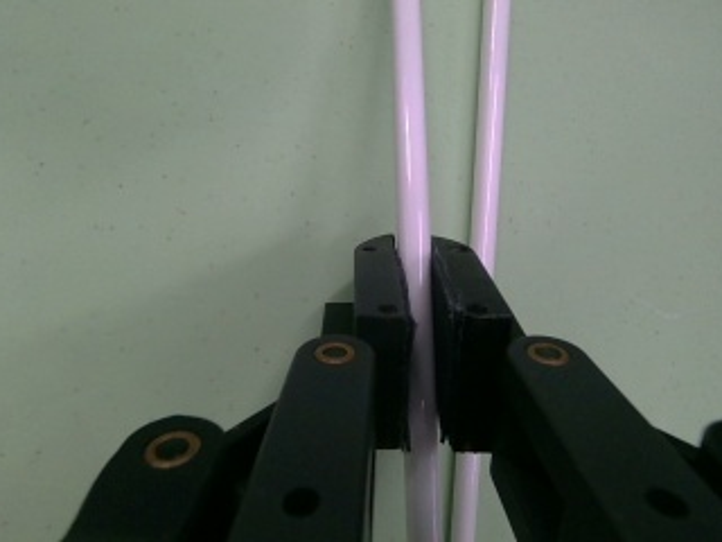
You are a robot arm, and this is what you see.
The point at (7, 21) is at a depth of 101 mm.
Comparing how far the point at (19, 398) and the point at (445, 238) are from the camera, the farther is the point at (445, 238).
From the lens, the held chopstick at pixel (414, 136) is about 121 mm away.
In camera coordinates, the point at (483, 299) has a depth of 83 mm.
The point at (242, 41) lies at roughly 119 mm from the camera.
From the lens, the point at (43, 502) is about 86 mm away.
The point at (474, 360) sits 80 mm from the camera.
